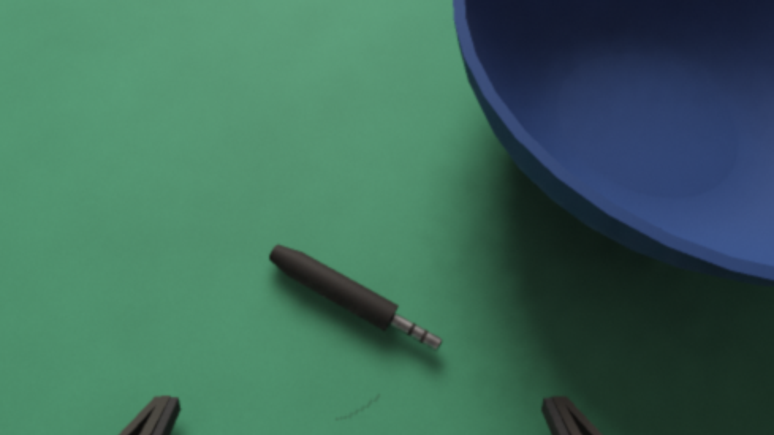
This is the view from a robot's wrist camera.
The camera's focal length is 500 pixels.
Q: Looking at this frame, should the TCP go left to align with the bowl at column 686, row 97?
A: No.
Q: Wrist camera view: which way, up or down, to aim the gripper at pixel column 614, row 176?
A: up
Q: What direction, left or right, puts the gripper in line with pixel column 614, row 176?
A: right
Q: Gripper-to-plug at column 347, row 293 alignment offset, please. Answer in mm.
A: left: 4; up: 18
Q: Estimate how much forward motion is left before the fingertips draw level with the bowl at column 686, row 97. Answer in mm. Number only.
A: 80
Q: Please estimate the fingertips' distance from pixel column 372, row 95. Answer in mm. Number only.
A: 98
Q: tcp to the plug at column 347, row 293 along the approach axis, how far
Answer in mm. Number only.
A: 20
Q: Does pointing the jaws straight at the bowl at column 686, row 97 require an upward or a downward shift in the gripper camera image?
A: up
